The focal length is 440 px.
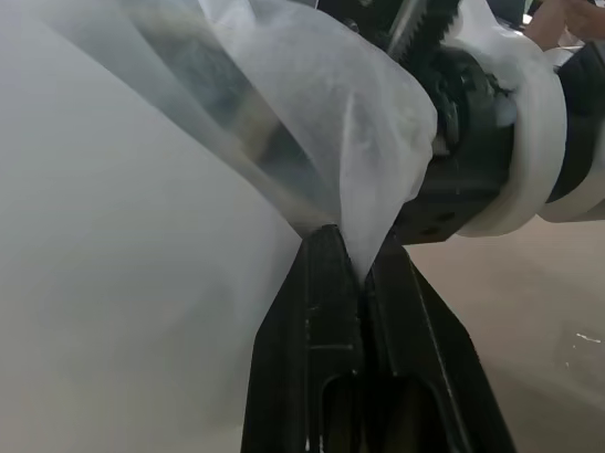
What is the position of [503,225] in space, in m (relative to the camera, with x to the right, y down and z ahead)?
(0.062, 0.000, 0.133)

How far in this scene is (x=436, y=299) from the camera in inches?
2.64

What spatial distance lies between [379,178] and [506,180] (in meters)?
0.061

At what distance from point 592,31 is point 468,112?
0.576m

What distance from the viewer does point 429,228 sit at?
4.99 inches

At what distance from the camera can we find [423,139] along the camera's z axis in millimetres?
85

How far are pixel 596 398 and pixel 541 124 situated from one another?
0.167m

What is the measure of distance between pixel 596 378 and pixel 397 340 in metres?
0.218

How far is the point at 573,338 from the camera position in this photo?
237 millimetres

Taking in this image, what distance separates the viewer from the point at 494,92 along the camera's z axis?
0.379 feet

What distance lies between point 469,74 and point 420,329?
0.079 metres

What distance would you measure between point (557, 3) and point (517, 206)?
1.951 feet

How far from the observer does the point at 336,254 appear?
7.2 centimetres

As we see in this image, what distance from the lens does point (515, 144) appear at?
11.7cm

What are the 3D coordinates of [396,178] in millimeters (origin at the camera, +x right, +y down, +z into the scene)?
(17, -9, 78)

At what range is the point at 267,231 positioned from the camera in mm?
89

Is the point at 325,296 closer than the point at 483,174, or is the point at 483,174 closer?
the point at 325,296

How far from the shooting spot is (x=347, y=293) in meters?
0.066

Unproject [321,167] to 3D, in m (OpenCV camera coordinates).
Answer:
(0.004, -0.012, 0.086)
